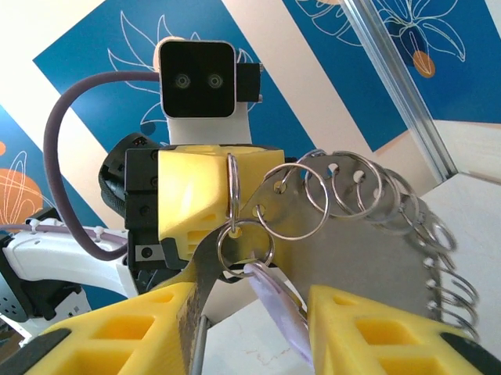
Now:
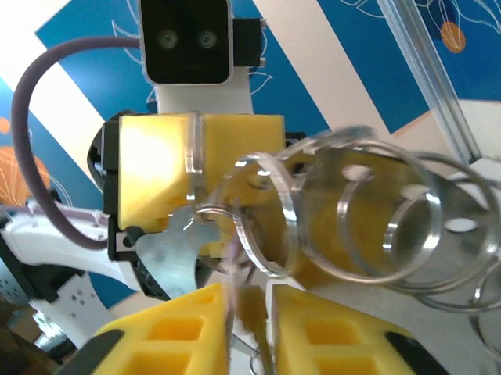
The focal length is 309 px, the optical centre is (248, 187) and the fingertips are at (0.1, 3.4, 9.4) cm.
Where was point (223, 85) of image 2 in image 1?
[228, 118]
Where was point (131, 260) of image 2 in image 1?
[147, 269]
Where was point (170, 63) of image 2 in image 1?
[183, 100]
